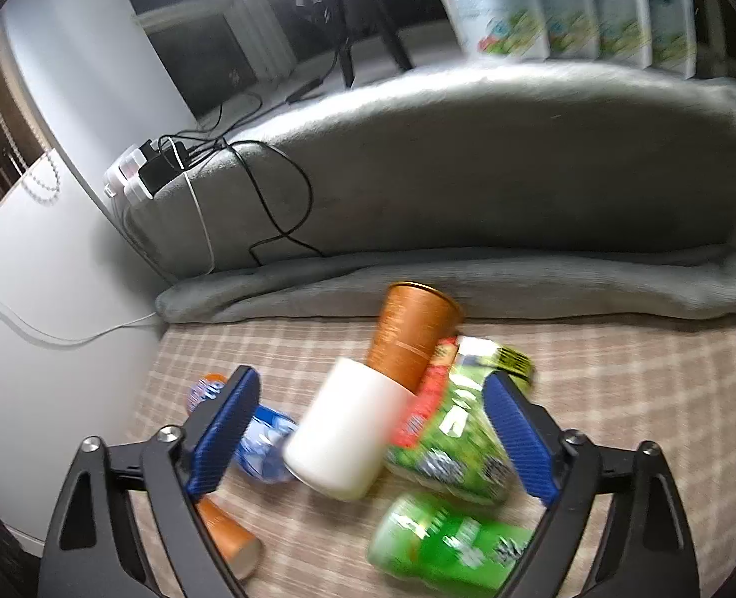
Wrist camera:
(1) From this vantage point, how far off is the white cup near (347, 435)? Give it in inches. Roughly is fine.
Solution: 7 inches or so.
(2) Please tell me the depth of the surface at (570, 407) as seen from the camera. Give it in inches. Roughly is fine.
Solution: Close to 8 inches.
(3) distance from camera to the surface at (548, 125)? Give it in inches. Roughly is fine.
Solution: Its depth is about 7 inches.
